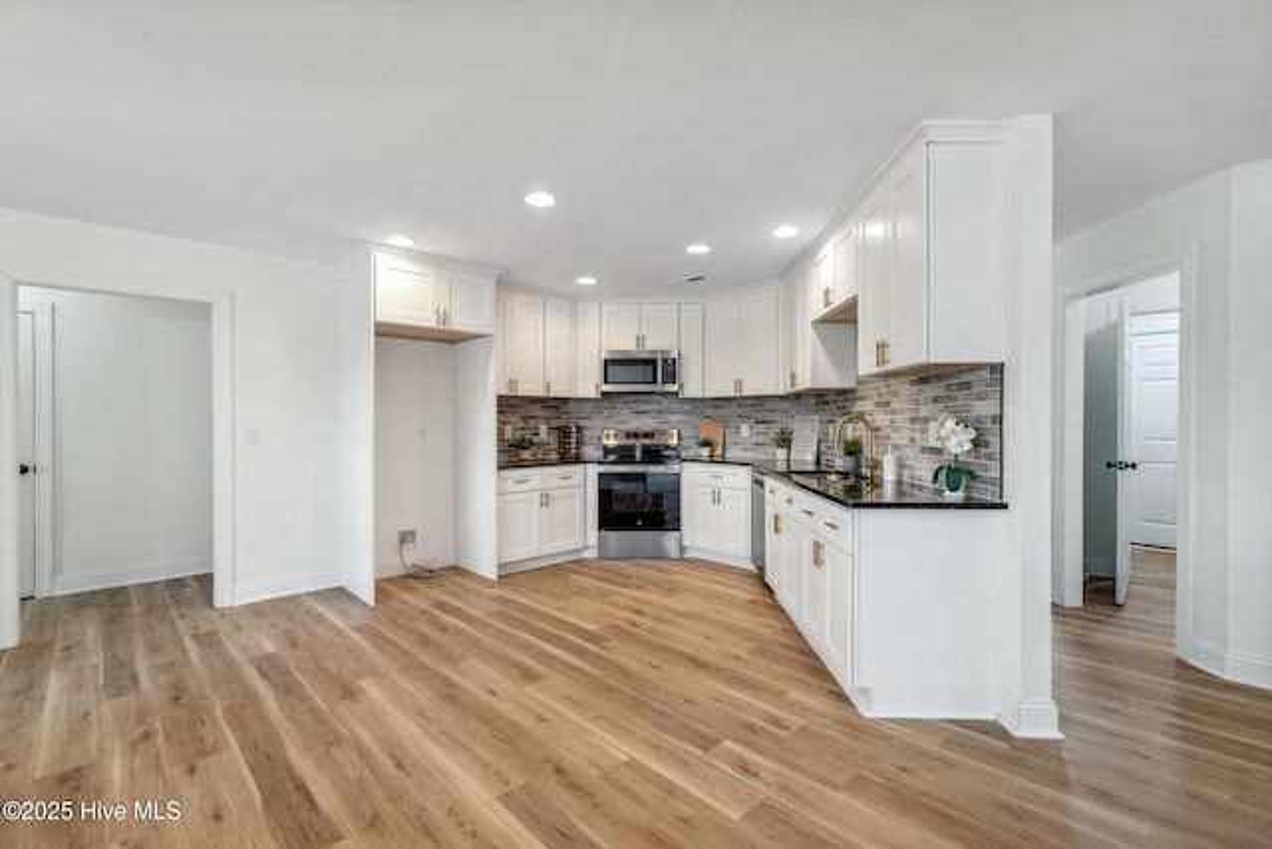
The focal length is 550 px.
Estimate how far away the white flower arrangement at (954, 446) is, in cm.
241.8
